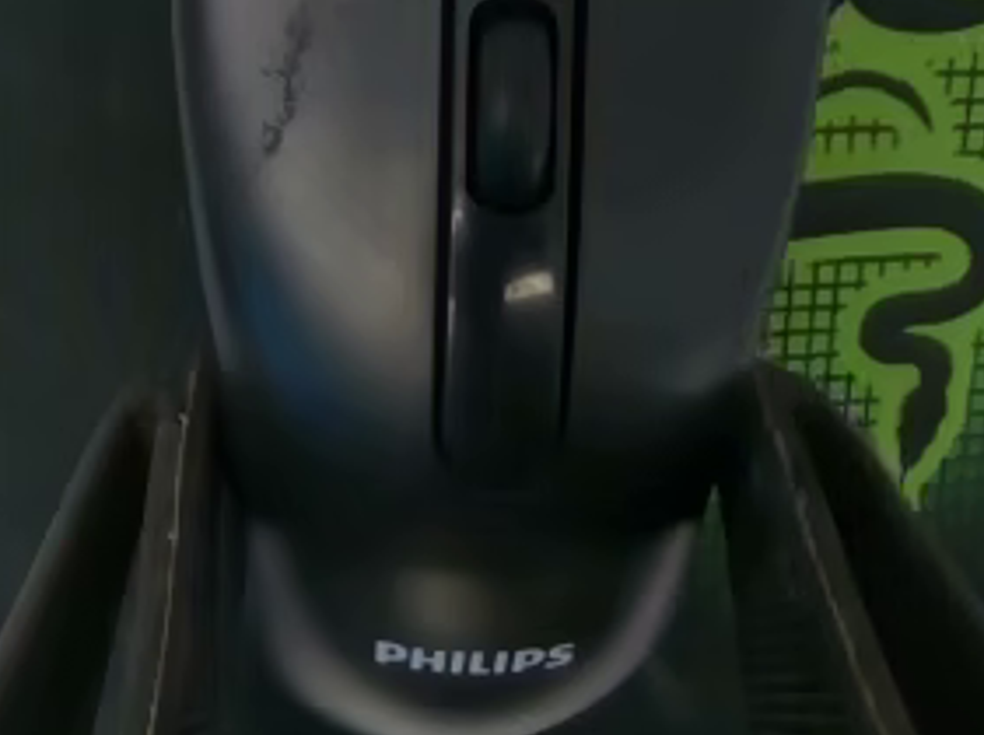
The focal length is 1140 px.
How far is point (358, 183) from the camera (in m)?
0.10
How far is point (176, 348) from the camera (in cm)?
15.1
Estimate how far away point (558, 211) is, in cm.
9.6
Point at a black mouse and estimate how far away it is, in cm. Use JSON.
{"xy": [502, 5], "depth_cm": 9.2}
